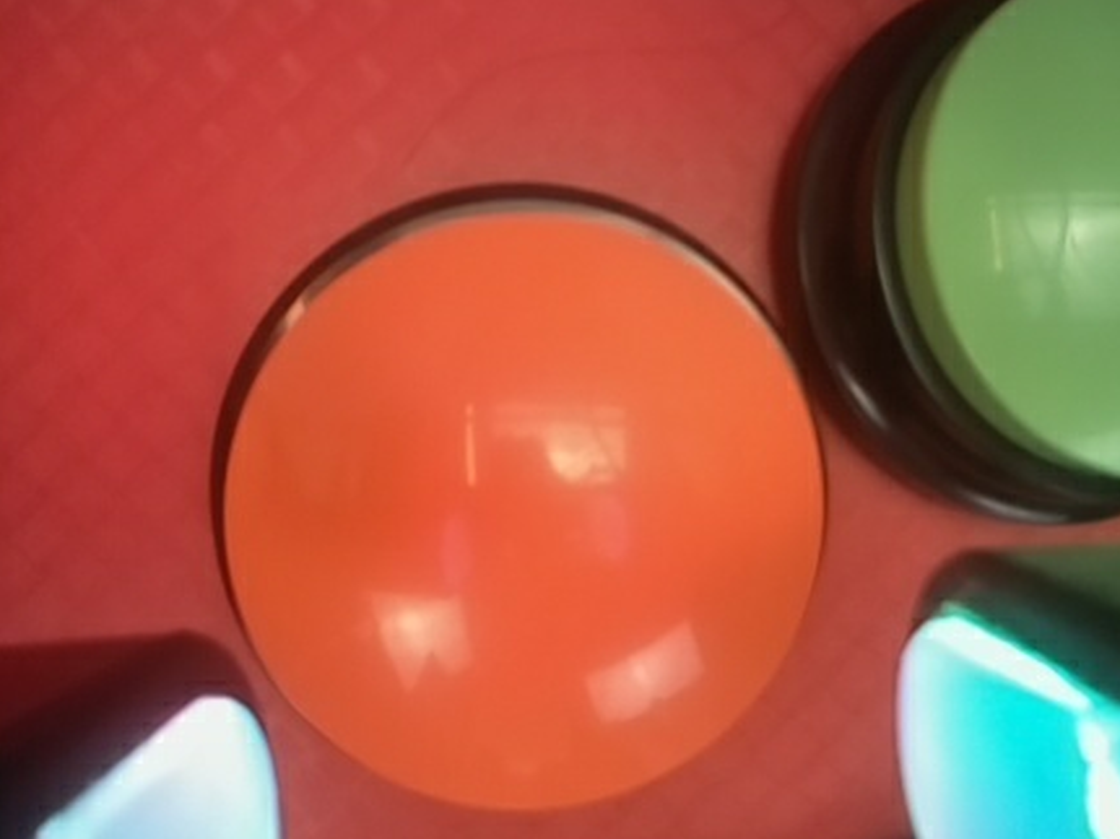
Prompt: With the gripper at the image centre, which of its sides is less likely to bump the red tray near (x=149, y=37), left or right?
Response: Right

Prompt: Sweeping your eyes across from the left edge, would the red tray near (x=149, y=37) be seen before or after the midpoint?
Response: Before

